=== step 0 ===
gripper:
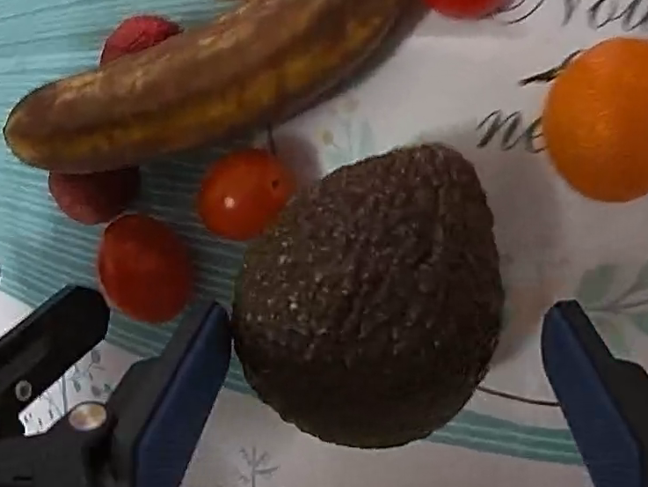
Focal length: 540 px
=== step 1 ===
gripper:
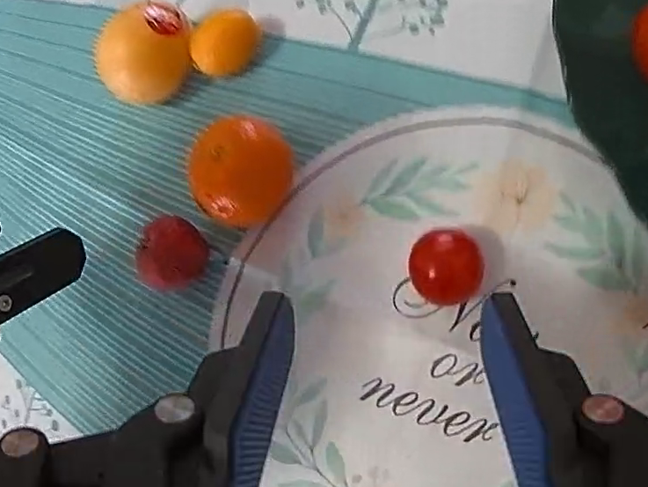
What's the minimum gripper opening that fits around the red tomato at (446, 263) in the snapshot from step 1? Approx. 2.8 centimetres
